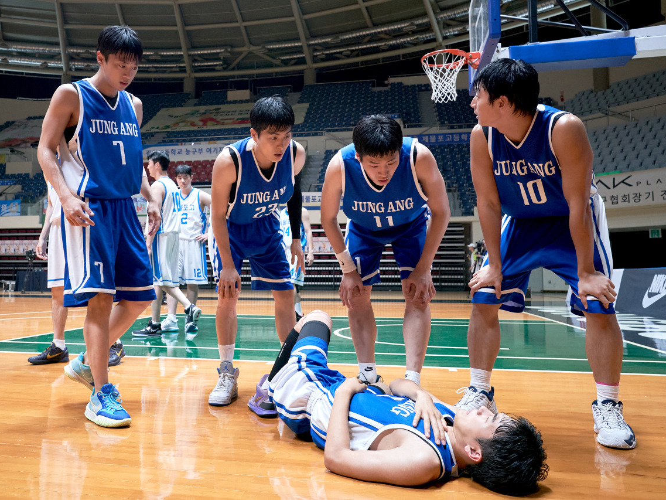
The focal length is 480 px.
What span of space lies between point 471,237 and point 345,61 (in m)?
11.4

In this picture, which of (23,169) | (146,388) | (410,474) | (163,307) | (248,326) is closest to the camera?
(410,474)

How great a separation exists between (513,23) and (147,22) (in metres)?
15.4

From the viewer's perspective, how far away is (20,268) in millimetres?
18471

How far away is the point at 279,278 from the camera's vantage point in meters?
3.08

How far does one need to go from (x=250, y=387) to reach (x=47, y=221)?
2674 millimetres

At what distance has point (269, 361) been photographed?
4.02 meters

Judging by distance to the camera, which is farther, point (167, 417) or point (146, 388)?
point (146, 388)

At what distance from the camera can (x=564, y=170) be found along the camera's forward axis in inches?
84.2

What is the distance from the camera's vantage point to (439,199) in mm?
2589

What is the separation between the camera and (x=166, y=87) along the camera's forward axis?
25227 mm

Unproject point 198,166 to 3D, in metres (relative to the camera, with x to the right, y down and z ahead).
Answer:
(-5.54, -3.42, 19.70)

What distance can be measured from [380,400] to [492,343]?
84 cm

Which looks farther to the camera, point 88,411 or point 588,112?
point 588,112

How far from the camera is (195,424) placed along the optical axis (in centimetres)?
238

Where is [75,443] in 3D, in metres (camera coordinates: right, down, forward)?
(-1.12, 0.84, 2.08)

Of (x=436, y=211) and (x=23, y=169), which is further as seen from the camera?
(x=23, y=169)

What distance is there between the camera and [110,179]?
2.50 m

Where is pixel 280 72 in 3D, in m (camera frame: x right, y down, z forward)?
(-2.61, -8.85, 24.04)

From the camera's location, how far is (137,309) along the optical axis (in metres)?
2.77

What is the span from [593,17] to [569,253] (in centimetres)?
1894

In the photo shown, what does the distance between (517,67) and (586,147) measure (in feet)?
1.49

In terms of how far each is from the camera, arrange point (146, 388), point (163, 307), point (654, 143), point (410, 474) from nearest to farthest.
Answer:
point (410, 474)
point (146, 388)
point (163, 307)
point (654, 143)
